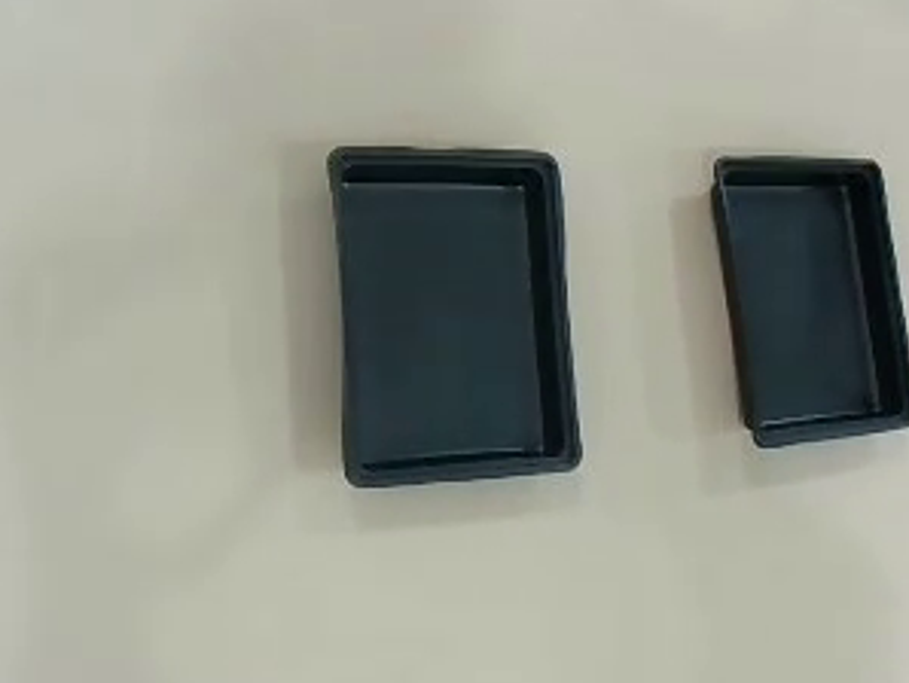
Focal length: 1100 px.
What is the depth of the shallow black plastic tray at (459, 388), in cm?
64.4
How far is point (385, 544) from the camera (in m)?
0.625
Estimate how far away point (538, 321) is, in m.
0.656
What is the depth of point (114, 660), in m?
0.564
